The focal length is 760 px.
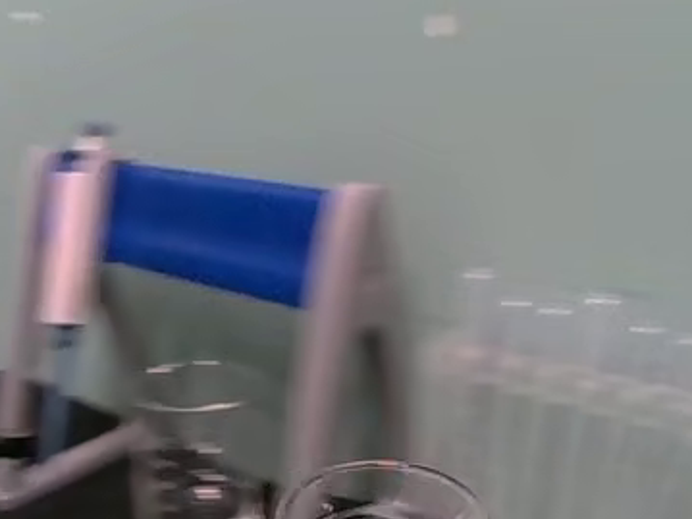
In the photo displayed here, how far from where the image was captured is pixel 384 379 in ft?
1.555

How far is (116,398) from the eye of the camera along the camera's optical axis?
2.428ft

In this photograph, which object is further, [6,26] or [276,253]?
[6,26]

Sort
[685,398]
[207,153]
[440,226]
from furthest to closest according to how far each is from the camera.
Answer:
1. [207,153]
2. [440,226]
3. [685,398]

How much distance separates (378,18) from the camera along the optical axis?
49.2cm

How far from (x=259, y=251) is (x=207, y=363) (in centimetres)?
16.2

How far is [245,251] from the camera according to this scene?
1.500 ft

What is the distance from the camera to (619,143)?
41.6cm

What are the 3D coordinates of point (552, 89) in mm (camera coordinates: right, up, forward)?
(115, 94, 434)

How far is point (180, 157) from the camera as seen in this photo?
0.624m

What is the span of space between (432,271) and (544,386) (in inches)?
5.07

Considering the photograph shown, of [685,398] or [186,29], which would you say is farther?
[186,29]

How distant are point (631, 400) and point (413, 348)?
175 millimetres

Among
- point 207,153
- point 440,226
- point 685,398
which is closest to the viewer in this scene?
point 685,398

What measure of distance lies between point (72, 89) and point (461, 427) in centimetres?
46.9

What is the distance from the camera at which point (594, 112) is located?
0.421 m

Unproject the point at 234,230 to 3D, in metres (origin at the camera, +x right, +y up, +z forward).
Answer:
(-0.067, 0.017, 0.463)

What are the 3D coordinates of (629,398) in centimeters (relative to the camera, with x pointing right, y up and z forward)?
(14.4, -7.1, 38.0)

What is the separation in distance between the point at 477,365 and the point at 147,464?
0.248 metres

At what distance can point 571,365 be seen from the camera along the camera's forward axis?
400mm

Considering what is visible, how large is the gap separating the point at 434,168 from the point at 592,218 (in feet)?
0.346

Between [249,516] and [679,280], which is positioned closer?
[679,280]

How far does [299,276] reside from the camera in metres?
0.433
